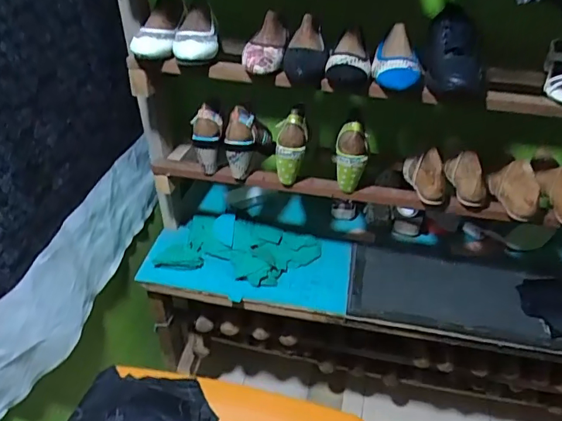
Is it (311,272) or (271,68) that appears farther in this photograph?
(311,272)

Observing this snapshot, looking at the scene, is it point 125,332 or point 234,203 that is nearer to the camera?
point 125,332

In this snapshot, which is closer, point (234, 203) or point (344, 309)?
point (344, 309)

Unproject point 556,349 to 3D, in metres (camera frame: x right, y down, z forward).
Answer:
(0.608, 0.308, 1.034)

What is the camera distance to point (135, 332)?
4.202 feet

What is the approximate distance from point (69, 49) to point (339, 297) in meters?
0.779

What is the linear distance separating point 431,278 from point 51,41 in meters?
0.975

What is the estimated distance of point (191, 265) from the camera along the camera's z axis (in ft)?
3.860

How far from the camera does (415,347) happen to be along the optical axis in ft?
4.005

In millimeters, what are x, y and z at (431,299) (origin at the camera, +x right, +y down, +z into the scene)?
(358, 213, 1115)

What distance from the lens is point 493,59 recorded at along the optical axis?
97.9 centimetres

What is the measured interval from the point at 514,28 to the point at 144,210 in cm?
98.8

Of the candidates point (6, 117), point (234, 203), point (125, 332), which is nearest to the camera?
point (6, 117)

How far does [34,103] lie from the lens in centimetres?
79.5

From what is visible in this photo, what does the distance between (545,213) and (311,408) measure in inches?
25.55

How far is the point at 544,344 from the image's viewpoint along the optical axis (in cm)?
103.2

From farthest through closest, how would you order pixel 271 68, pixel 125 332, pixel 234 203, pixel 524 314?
pixel 234 203
pixel 125 332
pixel 524 314
pixel 271 68

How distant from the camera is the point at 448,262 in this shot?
1229 millimetres

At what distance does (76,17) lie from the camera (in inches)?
33.94

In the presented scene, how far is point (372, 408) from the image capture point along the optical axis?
1608 mm

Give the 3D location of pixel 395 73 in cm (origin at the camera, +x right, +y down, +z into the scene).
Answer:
(20.8, -24.8, 84.9)

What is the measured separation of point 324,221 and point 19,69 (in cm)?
83.5

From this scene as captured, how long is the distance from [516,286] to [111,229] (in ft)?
3.228
